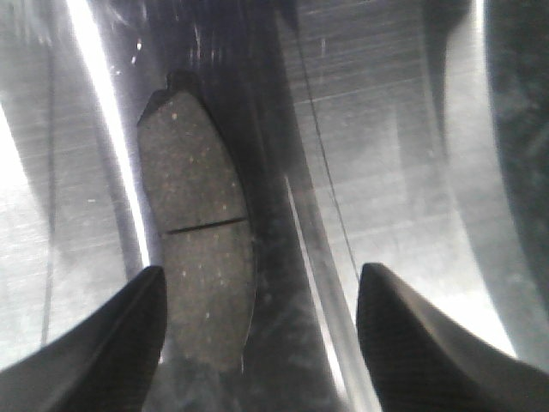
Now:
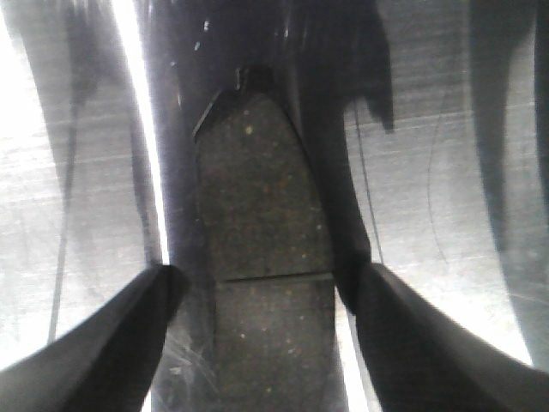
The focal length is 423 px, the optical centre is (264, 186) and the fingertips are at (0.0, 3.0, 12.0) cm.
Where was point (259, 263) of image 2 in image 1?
[192, 215]
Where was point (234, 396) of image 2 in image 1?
[181, 323]
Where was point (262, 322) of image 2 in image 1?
[198, 261]
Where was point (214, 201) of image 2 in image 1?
[153, 171]
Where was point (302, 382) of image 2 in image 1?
[232, 306]
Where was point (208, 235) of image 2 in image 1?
[151, 198]
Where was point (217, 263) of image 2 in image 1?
[160, 218]
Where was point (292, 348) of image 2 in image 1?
[223, 279]
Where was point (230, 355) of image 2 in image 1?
[176, 290]
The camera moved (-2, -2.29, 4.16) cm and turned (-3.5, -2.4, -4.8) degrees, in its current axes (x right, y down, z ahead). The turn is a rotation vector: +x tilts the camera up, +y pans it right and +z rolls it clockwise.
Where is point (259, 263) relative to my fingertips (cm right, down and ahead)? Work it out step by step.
In image 1: (192, 215)
Lens distortion: small
Without the rotation = (192, 215) rotated by (3.5, 2.4, 4.8) degrees = (209, 184)
Shift in y = 184 - 263 = -79 px
Pixels from centre = 184 - 186 = -2 px
Depth = (focal length · move down - pixels from centre · move ahead) / shift = (423 · (-2.29) - (-2) · 4.16) / (-79) = (-968.67 - (-8.32)) / (-79) = -960.35 / (-79) = 12.2 cm
Right of the camera = (x - centre x) · depth / focal length = (259 - 264) · 12.2 / 423 = -0.1 cm
Down from the camera = (y - centre y) · depth / focal length = (263 - 186) · 12.2 / 423 = 2.2 cm
From the fingertips = (right, down, depth) - fingertips = (-0.1, 2.2, 12.2) - (0.0, 3.0, 12.0) = (-0.1, -0.8, 0.2) cm
Would closing now pinch that exact spot? yes
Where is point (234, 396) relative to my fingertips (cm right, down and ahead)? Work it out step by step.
In image 1: (181, 323)
Lens distortion: small
Without the rotation = (181, 323) rotated by (3.5, 2.4, 4.8) degrees = (191, 288)
Shift in y = 288 - 396 = -108 px
Pixels from centre = 288 - 186 = 102 px
Depth = (focal length · move down - pixels from centre · move ahead) / shift = (423 · (-2.29) - 102 · 4.16) / (-108) = (-968.67 - 424.32) / (-108) = -1392.99 / (-108) = 12.9 cm
Right of the camera = (x - centre x) · depth / focal length = (234 - 264) · 12.9 / 423 = -0.9 cm
Down from the camera = (y - centre y) · depth / focal length = (396 - 186) · 12.9 / 423 = 6.4 cm
From the fingertips = (right, down, depth) - fingertips = (-0.9, 6.4, 12.9) - (0.0, 3.0, 12.0) = (-0.9, 3.4, 0.9) cm
Would closing now pinch that exact spot? no
